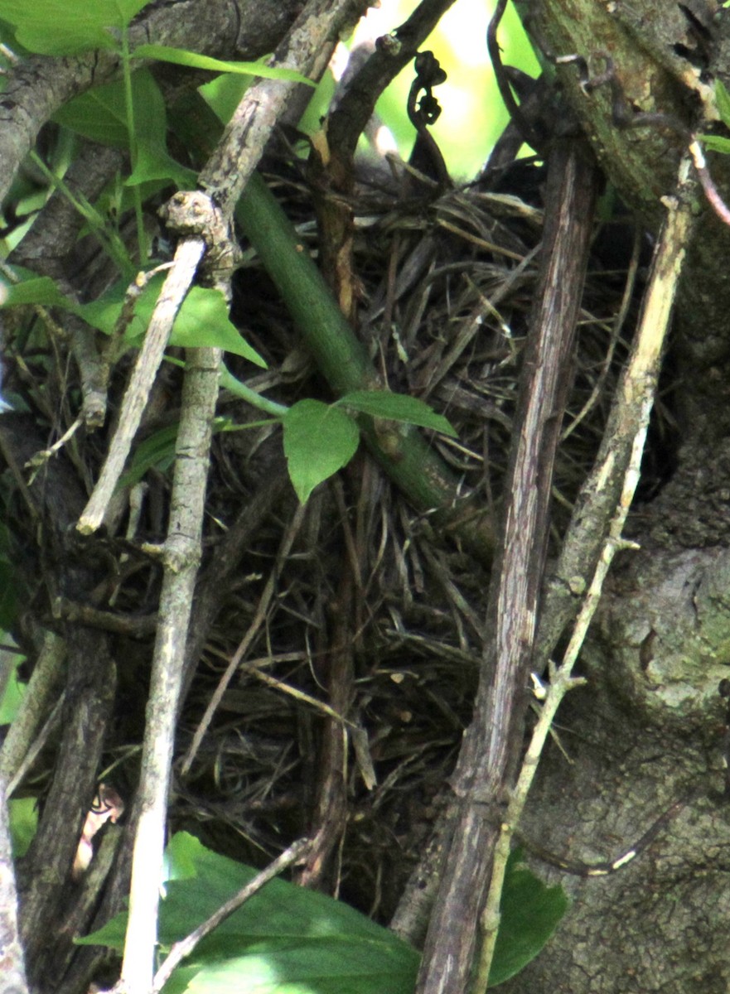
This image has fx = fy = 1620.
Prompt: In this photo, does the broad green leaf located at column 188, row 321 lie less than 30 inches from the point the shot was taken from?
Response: yes

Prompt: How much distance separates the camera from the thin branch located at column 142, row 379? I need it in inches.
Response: 13.1 inches

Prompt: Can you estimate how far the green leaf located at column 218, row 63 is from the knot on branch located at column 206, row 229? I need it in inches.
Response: 1.4 inches

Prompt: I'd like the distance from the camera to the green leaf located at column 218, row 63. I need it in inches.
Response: 14.1 inches

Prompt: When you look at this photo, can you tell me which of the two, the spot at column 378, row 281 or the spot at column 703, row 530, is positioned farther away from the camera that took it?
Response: the spot at column 378, row 281

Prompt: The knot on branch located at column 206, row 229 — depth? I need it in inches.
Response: 14.2 inches

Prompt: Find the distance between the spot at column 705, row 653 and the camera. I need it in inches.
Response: 15.7 inches

